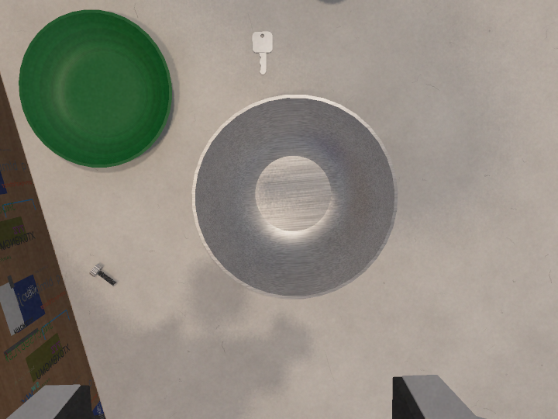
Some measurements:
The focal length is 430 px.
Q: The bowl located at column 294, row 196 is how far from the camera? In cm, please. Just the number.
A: 45.9
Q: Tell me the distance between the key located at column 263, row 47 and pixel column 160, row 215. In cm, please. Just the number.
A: 20.7
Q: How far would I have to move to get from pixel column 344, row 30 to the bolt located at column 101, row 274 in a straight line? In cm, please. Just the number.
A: 36.3
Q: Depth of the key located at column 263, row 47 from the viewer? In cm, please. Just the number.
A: 44.0
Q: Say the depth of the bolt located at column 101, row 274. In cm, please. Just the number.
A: 46.6
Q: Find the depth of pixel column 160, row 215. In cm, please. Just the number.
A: 46.7
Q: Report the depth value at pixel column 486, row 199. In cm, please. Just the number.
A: 46.2
